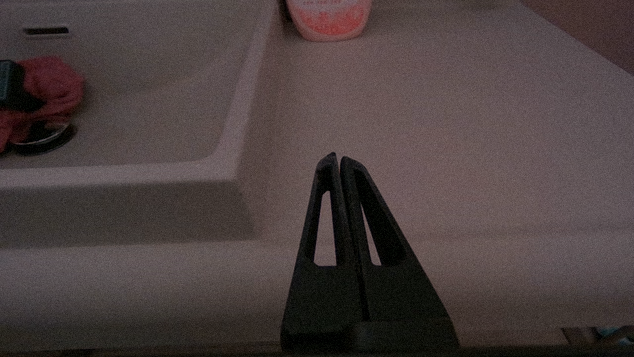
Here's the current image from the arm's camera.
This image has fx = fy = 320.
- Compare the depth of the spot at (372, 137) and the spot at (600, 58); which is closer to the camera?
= spot at (372, 137)
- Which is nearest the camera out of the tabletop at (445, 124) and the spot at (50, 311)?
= spot at (50, 311)
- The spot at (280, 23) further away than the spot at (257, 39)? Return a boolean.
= true
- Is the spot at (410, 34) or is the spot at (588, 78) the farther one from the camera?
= spot at (410, 34)
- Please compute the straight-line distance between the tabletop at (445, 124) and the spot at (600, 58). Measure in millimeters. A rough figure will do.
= 227
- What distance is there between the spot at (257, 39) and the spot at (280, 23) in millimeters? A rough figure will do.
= 113
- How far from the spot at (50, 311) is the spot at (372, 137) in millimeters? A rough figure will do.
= 253
